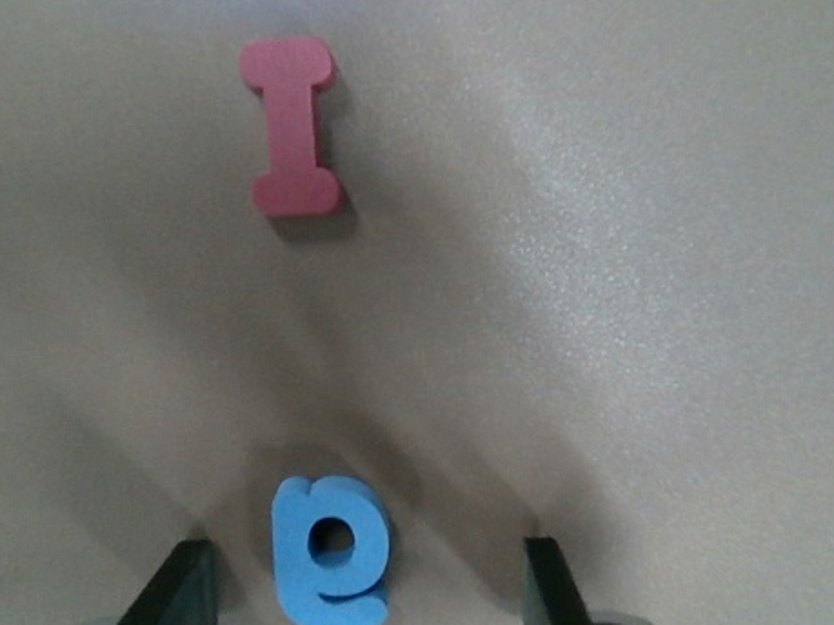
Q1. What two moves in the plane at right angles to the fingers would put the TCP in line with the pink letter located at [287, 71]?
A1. Jog 0.5 inches to the left and 4.2 inches up.

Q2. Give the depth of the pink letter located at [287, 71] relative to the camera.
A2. I'd estimate 5.0 inches.

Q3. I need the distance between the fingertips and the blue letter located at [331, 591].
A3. 0.9 inches, roughly.

